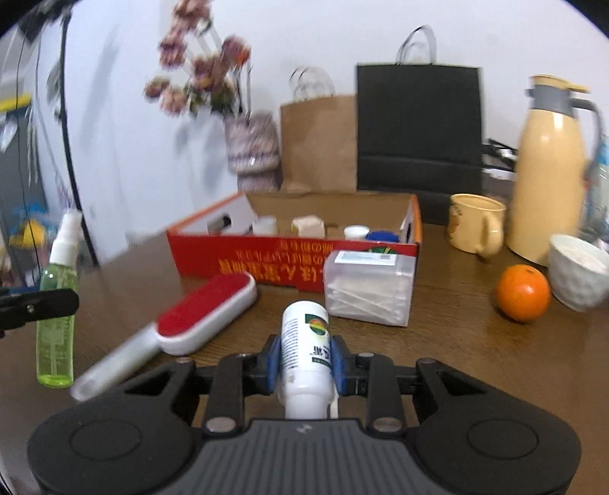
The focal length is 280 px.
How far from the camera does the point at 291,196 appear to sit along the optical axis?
20.31 inches

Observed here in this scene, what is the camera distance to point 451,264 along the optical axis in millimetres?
368

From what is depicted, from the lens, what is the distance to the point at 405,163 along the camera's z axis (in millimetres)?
494

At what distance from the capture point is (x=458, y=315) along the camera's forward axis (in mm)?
268

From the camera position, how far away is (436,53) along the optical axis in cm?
42.6

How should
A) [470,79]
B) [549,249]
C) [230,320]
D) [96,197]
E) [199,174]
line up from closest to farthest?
[230,320], [549,249], [470,79], [199,174], [96,197]

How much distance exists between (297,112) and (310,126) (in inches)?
2.19

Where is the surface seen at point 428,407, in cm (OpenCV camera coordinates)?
(3.5, 3.9, 7.0)

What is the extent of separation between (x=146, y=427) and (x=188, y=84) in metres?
0.78

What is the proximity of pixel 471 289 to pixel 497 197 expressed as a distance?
26.8 cm

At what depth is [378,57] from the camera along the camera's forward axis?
485 millimetres

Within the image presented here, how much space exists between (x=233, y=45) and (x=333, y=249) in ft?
1.62

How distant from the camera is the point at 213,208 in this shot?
1.489 feet

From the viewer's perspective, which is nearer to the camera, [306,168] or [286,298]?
[286,298]

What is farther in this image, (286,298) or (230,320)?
(286,298)

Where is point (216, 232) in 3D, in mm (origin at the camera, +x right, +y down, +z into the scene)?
(-149, -69, 450)

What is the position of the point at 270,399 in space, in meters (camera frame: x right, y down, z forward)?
(-0.027, 0.094, 0.198)

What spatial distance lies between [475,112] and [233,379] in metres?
0.55

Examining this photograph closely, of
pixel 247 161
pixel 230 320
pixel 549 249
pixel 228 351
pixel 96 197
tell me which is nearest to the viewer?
pixel 228 351

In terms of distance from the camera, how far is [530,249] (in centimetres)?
34.6

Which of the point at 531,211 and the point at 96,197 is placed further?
the point at 96,197

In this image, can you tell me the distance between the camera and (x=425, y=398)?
0.07 meters

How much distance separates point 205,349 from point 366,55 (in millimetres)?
663
